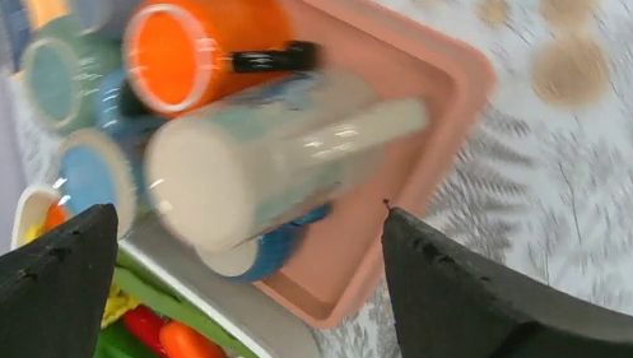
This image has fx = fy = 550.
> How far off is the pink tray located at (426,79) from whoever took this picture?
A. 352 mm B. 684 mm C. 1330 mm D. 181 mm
A
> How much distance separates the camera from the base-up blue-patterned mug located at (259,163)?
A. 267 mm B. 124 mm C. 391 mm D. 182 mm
A
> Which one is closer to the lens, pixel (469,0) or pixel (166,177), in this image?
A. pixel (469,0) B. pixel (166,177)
B
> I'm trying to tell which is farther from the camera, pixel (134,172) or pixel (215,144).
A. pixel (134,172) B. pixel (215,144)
A
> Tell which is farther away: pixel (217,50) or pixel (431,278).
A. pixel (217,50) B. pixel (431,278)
A
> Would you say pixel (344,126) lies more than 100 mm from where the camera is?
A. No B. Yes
B
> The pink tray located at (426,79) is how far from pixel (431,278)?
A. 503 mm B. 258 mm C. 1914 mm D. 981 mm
B
